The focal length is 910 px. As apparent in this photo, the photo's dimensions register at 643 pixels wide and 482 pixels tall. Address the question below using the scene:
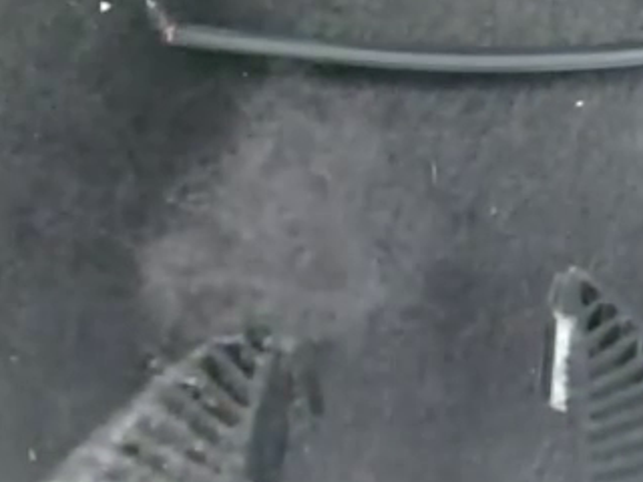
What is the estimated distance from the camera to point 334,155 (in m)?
0.158

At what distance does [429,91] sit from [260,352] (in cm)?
6.0

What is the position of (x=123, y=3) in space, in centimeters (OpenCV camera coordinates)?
(-3.5, -4.2, 16.2)

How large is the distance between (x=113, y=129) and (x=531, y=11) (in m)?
0.076

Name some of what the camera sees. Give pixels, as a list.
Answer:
- loose cable [573, 53]

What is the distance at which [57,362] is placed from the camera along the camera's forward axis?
0.168m

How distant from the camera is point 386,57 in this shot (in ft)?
0.505

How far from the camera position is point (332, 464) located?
162mm

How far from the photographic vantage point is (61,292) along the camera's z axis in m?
0.167

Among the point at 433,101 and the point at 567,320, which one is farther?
the point at 433,101

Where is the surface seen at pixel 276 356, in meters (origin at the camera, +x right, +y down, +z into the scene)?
(-0.006, 0.015, 0.118)

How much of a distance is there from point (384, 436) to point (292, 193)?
0.045 metres

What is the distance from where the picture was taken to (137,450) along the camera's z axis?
0.328 feet

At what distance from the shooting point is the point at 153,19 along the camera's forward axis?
16.1cm

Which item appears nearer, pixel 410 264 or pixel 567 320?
pixel 567 320

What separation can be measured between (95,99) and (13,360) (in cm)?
4.9

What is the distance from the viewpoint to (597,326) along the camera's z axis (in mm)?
116

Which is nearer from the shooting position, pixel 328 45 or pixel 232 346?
pixel 232 346
